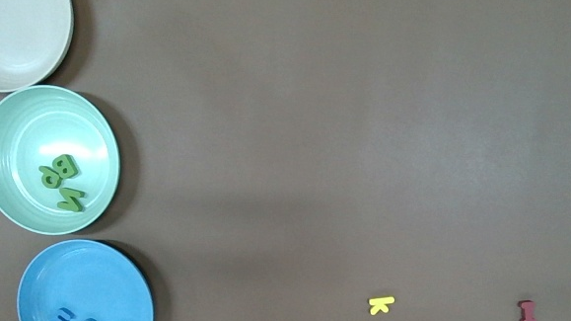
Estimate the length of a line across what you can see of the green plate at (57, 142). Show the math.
True size ≈ 19.5 cm
Edge pixels: (59, 87), (59, 234)
Size in pixels = 234 − 87 = 147 px
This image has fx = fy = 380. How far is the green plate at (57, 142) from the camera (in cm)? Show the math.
Depth = focal length × true size ÷ size in pixels = 380 × 19.5 ÷ 147 = 50.4 cm
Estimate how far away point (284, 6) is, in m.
0.487
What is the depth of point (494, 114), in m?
0.481
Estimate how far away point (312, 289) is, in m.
0.523
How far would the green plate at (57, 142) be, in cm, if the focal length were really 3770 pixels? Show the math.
Depth = focal length × true size ÷ size in pixels = 3770 × 19.5 ÷ 147 = 500.1 cm
